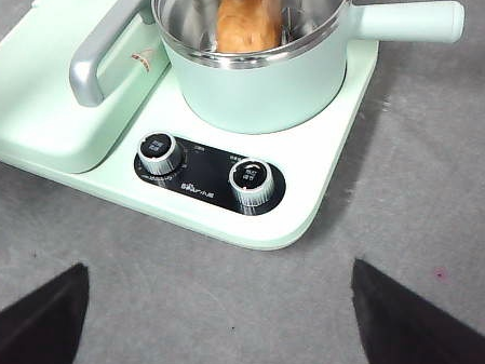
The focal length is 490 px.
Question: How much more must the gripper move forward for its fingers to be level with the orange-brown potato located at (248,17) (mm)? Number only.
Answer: 286

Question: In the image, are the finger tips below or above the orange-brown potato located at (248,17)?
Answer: below

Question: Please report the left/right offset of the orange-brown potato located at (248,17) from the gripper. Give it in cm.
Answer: 2.3 right

